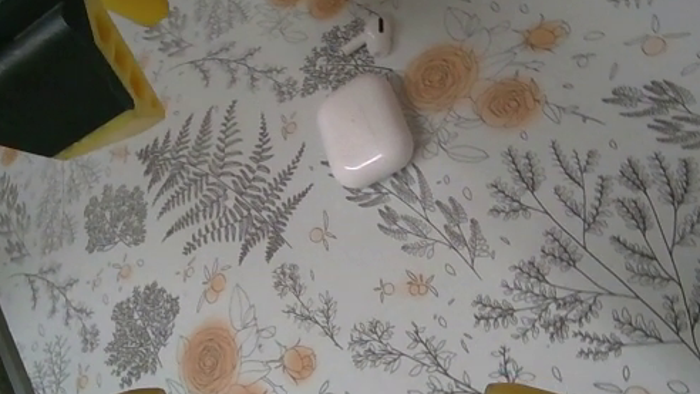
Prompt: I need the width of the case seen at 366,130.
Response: 4.5 cm

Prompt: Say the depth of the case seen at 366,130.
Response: 27.8 cm

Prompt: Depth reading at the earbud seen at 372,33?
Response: 30.8 cm

